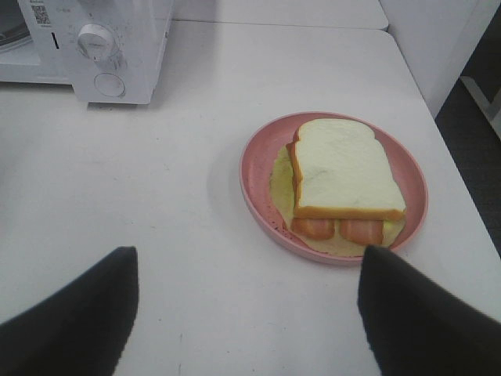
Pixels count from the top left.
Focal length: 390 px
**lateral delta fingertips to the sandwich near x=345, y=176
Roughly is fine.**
It comes to 10 cm right.

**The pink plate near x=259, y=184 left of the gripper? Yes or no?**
no

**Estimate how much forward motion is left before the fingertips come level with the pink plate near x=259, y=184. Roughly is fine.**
31 cm more.

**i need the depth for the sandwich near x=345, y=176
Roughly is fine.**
40 cm or so.

